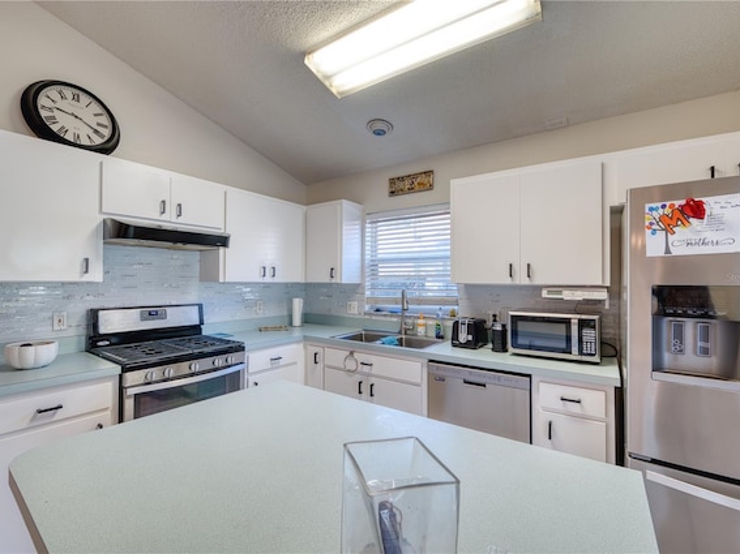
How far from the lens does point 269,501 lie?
734mm

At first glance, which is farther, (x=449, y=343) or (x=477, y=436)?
(x=449, y=343)

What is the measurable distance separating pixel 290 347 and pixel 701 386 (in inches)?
98.2

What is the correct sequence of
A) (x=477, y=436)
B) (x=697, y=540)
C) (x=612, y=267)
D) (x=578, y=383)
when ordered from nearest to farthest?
(x=477, y=436), (x=697, y=540), (x=578, y=383), (x=612, y=267)

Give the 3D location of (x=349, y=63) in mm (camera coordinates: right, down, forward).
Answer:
(-129, -1272, 2112)

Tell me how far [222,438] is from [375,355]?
1721 mm

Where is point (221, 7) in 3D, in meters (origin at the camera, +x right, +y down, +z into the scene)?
(-0.85, -1.53, 1.98)

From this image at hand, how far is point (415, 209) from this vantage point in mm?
3250

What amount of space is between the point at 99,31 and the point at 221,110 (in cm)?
86

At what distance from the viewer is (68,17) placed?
219 centimetres

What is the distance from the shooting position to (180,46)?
229 centimetres

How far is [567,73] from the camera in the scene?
6.86 feet

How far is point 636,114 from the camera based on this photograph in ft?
7.64

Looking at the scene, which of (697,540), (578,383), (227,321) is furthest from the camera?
(227,321)

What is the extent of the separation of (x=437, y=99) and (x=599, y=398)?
2.04 metres

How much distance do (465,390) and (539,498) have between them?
5.01ft

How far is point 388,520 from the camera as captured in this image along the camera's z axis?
525 millimetres

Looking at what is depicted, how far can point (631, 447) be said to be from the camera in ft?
5.66

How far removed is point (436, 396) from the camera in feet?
7.78

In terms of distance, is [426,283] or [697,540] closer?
[697,540]

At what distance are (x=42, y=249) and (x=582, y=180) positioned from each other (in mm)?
3108

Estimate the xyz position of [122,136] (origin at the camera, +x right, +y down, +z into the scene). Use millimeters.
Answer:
(-1781, -1009, 2472)

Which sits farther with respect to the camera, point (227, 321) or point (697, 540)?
point (227, 321)
